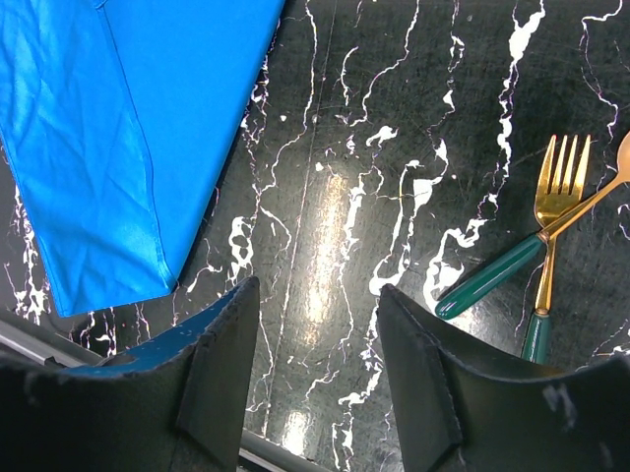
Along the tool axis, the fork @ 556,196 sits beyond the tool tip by 8.9 cm.
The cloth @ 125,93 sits 32.0 cm from the gripper's fingertips.
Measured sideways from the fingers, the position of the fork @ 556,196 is 14.8 cm to the right.
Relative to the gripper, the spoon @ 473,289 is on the right.
